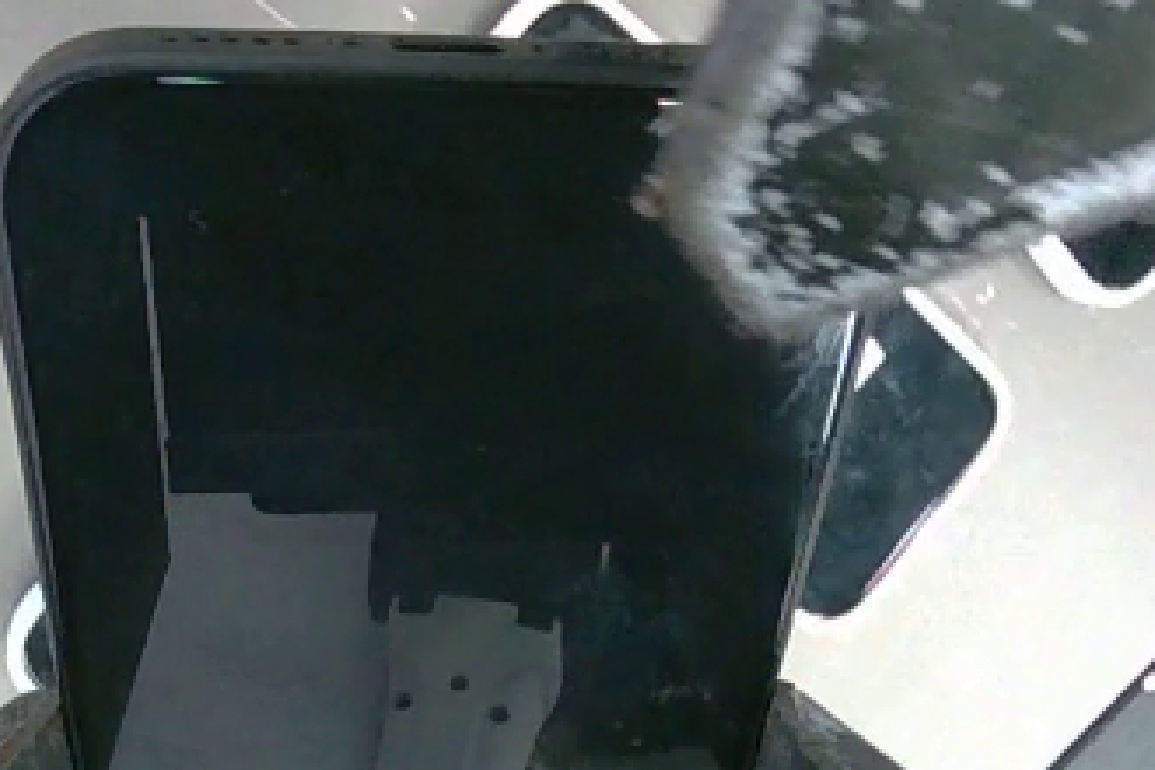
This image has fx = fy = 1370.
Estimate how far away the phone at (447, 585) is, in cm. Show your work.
Actual size ≈ 7.0 cm
Endpoints: (44, 579), (789, 591)
Apparent size = √((789 − 44)² + (591 − 579)²) = 745 px
Distance from the camera = focal length × actual size / apparent size = 1370 × 7.0 / 745 = 12.9 cm
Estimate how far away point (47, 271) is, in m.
0.107
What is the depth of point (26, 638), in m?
0.286
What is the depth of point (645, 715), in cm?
13.6
